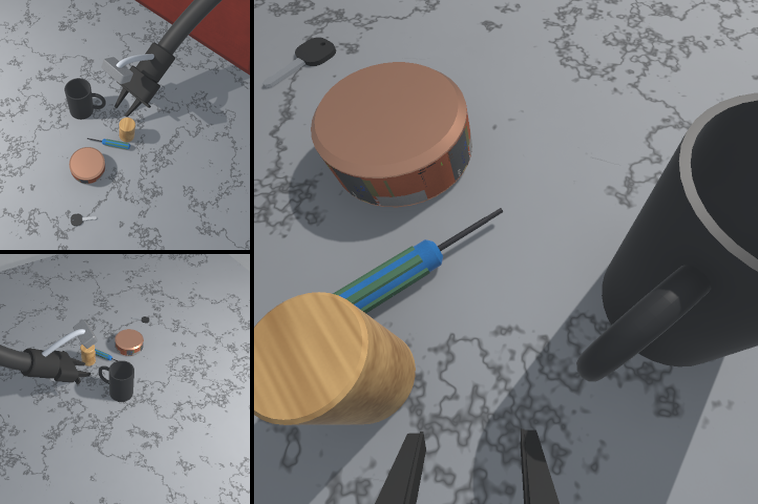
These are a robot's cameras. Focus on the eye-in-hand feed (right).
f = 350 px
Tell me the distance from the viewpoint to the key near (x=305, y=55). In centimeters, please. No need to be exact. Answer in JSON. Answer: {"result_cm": 26}
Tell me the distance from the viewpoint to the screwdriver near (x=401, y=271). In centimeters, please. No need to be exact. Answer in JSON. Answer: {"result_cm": 17}
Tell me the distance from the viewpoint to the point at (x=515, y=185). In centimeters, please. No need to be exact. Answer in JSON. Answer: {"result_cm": 21}
